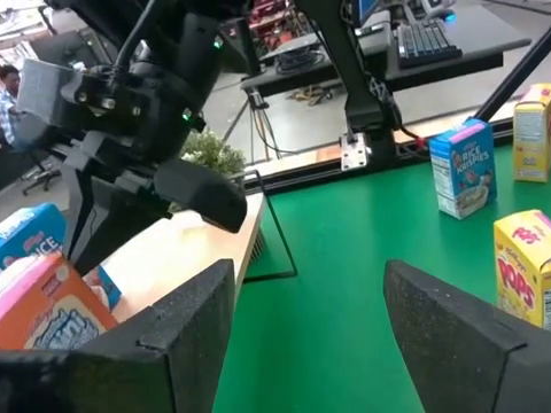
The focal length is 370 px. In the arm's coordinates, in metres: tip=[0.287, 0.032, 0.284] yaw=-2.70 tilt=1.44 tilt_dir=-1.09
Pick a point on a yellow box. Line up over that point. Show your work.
Yellow box: pixel (544, 265)
Where the gripper would land: below the image
Gap right in the image ≈ 0.155 m
Gap up in the image ≈ 0.143 m
Image right, in the arm's axes = (cos(yaw), sin(yaw)) = (cos(-2.70), sin(-2.70)) = (-0.904, -0.427)
Image up, in the arm's axes = (-sin(yaw), cos(yaw)) = (0.427, -0.904)
Move = gap right × image right + gap up × image up = 0.155 × (-0.904, -0.427) + 0.143 × (0.427, -0.904) = (-0.079, -0.195) m
Target = tip + move = (0.287, 0.032) + (-0.079, -0.195) = (0.208, -0.163) m
Length of the move = √((-0.079)² + (-0.195)²) = 0.210 m
Lined up already (within 0.02 m)? 0.210 ≥ 0.02, so no
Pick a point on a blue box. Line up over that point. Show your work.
Blue box: pixel (29, 234)
Where the gripper would land: below the image
Gap right in the image ≈ -0.238 m
Gap up in the image ≈ 0.178 m
Image right, in the arm's axes = (cos(yaw), sin(yaw)) = (cos(-2.70), sin(-2.70)) = (-0.904, -0.427)
Image up, in the arm's axes = (-sin(yaw), cos(yaw)) = (0.427, -0.904)
Move = gap right × image right + gap up × image up = -0.238 × (-0.904, -0.427) + 0.178 × (0.427, -0.904) = (0.291, -0.059) m
Target = tip + move = (0.287, 0.032) + (0.291, -0.059) = (0.578, -0.027) m
Length of the move = √(0.291² + (-0.059)²) = 0.297 m
Lined up already (within 0.02 m)? 0.297 ≥ 0.02, so no
